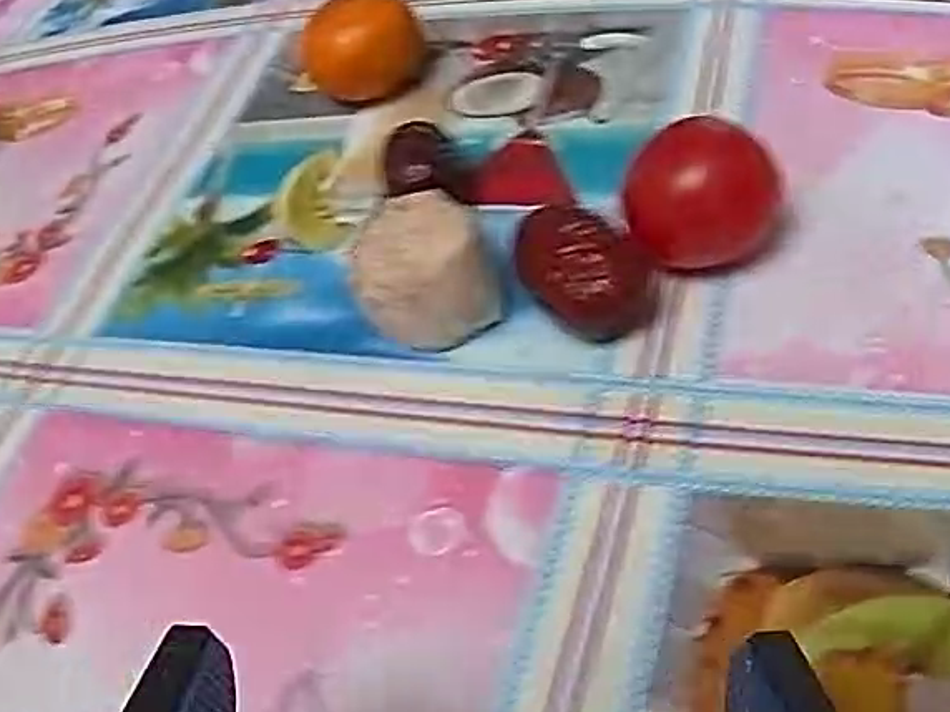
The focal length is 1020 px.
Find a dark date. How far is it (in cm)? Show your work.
Location: (583, 271)
Endpoints: (527, 214), (641, 328)
Apparent size = sqrt((641 - 527)^2 + (328 - 214)^2) = 161 px
Actual size ≈ 3.2 cm
Depth = focal length * actual size / apparent size = 1020 * 3.2 / 161 = 20.3 cm
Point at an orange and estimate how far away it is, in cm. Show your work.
Location: (362, 42)
Endpoints: (299, 72), (422, 26)
Apparent size = sqrt((422 - 299)^2 + (72 - 26)^2) = 131 px
Actual size ≈ 3.5 cm
Depth = focal length * actual size / apparent size = 1020 * 3.5 / 131 = 27.3 cm
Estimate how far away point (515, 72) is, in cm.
26.3
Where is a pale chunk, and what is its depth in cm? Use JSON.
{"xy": [429, 274], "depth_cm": 19.1}
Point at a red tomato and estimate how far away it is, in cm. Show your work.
Location: (703, 191)
Endpoints: (620, 203), (785, 187)
Apparent size = sqrt((785 - 620)^2 + (203 - 187)^2) = 166 px
Actual size ≈ 3.2 cm
Depth = focal length * actual size / apparent size = 1020 * 3.2 / 166 = 19.7 cm
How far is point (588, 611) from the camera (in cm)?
16.1
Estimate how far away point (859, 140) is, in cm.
21.6
